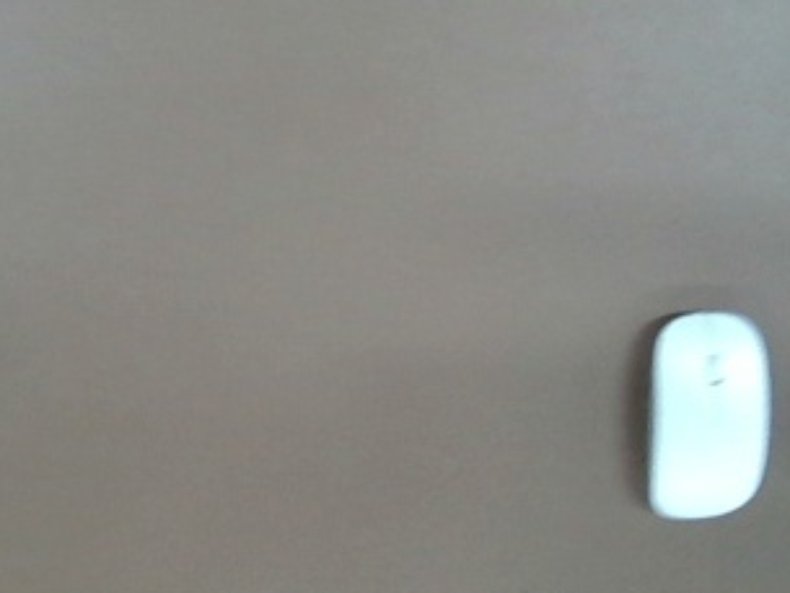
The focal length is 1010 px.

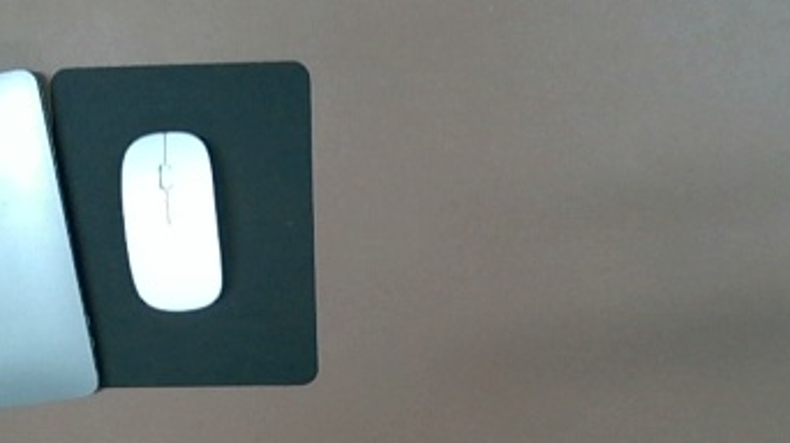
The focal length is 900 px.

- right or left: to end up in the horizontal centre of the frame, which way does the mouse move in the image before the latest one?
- Left.
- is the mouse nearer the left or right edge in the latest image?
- Left.
